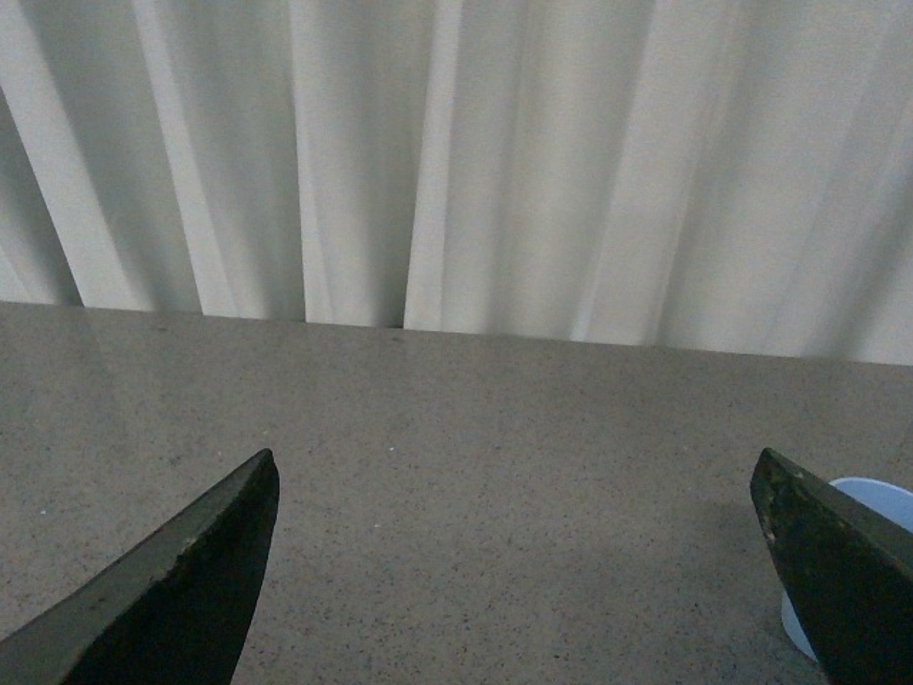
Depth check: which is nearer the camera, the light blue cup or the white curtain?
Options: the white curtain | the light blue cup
the light blue cup
